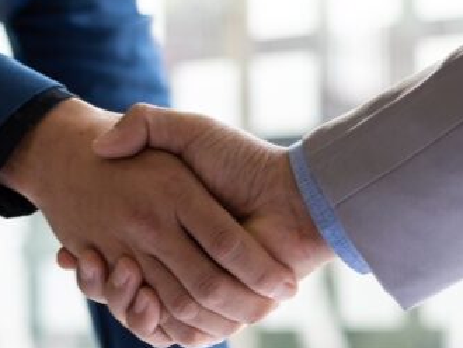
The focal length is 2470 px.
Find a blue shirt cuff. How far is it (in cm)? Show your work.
Location: (324, 212)
Edge pixels: (289, 149), (361, 274)
Apparent span = √((361 − 289)² + (274 − 149)²) = 144 px
True span ≈ 9.5 cm
Distance = focal length × true span / apparent span = 2470 × 9.5 / 144 = 163.0 cm
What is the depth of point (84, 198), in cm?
164.3
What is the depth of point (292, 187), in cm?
165.5
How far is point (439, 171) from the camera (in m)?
1.545
